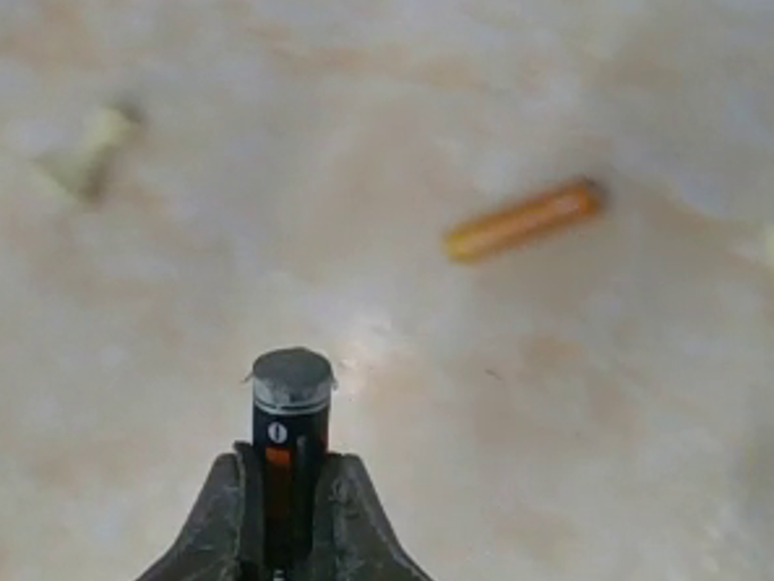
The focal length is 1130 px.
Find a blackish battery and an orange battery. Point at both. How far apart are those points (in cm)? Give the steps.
Blackish battery: at (293, 376), depth ≈ 13.4 cm
Orange battery: at (561, 207), depth ≈ 29.8 cm
Gap in the image plane ≈ 7.5 cm
Depth gap = 29.8 - 13.4 = 16.4 cm
Straight-line distance = √(gap in the image plane² + depth gap²) = √(7.5² + 16.4²) = 18.0 cm
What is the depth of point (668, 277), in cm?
29.0
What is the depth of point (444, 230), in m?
0.324
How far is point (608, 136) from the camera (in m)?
0.302
